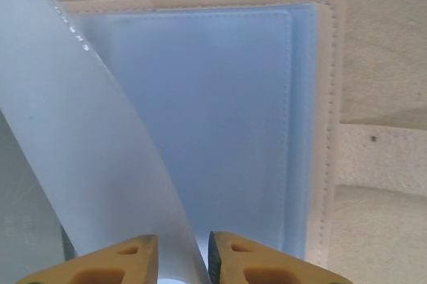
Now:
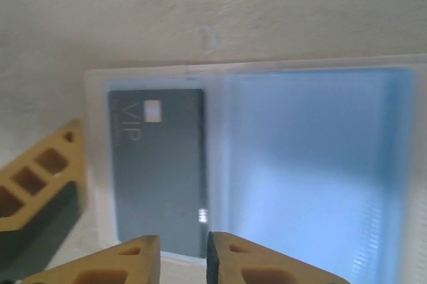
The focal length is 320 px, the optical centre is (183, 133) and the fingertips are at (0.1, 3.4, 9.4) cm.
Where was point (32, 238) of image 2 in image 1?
out of view
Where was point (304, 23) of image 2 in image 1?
out of view
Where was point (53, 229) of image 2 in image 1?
out of view
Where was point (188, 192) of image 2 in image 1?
[34, 197]
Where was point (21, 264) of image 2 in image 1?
out of view
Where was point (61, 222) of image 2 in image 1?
out of view
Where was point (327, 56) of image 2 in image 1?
out of view
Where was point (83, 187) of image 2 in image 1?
out of view
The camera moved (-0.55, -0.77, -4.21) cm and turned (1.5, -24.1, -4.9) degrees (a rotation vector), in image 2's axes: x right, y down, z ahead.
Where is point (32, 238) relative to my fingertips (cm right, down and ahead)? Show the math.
Same point in image 1: out of view, so can't triangulate
Depth by eye ≈ 9.9 cm
Right of the camera = (x - centre x) × depth / focal length = (32 - 183) × 9.9 / 320 = -4.7 cm
Down from the camera = (y - centre y) × depth / focal length = (238 - 133) × 9.9 / 320 = 3.2 cm
Offset = (right, down, depth) - fingertips = (-4.7, 3.2, 9.9) - (0.1, 3.4, 9.4) = (-4.8, -0.2, 0.5) cm
Between the fingers? maybe
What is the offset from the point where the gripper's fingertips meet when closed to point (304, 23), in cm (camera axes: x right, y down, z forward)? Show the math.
Same point in image 1: out of view, so can't triangulate
Depth by eye ≈ 13.2 cm
Right of the camera = (x - centre x) × depth / focal length = (304 - 183) × 13.2 / 320 = 5.0 cm
Down from the camera = (y - centre y) × depth / focal length = (23 - 133) × 13.2 / 320 = -4.5 cm
Offset = (right, down, depth) - fingertips = (5.0, -4.5, 13.2) - (0.1, 3.4, 9.4) = (4.9, -7.9, 3.8) cm
Between the fingers? no
